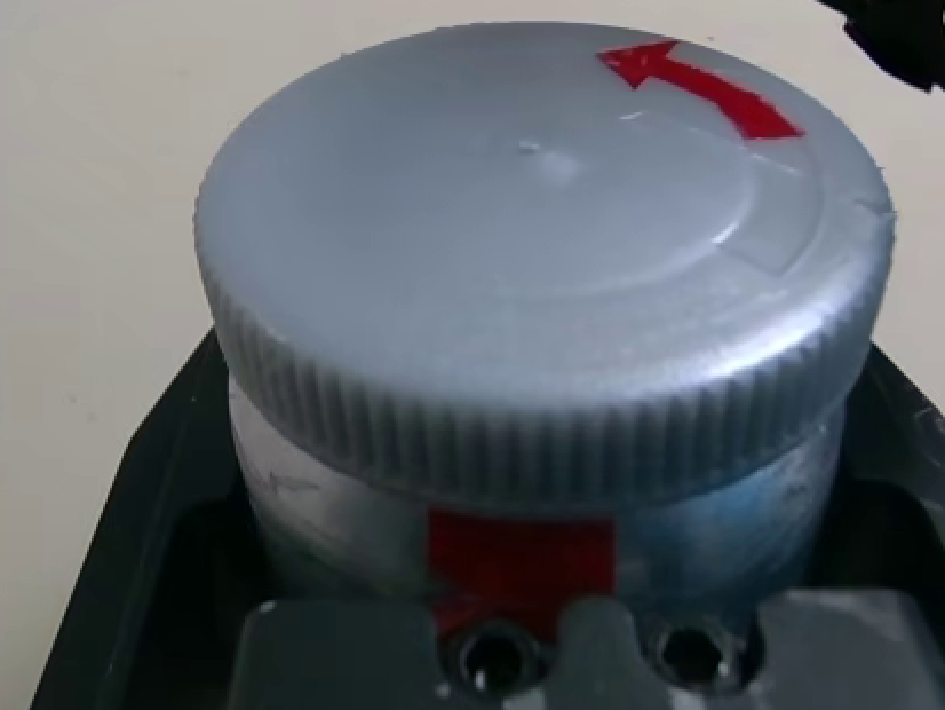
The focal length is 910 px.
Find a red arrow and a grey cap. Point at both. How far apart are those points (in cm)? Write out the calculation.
Red arrow: pixel (749, 111), depth ≈ 8.3 cm
Grey cap: pixel (541, 271), depth ≈ 6.8 cm
Difference in the image plane ≈ 2.5 cm
Depth difference = 8.3 − 6.8 = 1.5 cm
Total distance = √(difference in the image plane² + depth difference²) = √(2.5² + 1.5²) = 2.9 cm
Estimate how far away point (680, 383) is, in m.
0.060
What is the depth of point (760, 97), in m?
0.085
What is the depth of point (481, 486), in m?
0.063
